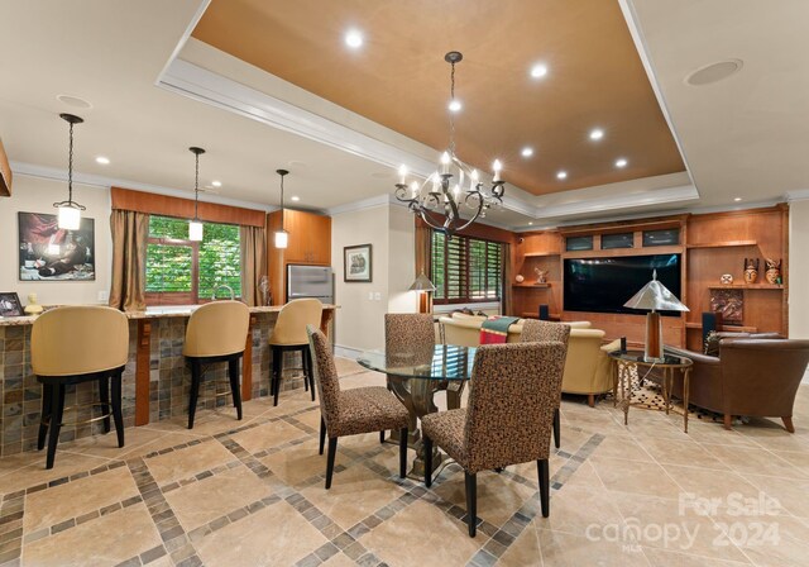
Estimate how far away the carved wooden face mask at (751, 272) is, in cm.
564.5
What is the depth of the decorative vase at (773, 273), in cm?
543.8
